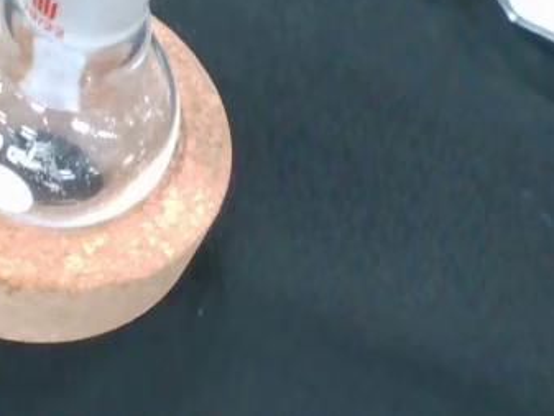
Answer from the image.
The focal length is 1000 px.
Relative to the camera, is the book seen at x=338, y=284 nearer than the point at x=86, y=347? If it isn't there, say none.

none

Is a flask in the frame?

Yep

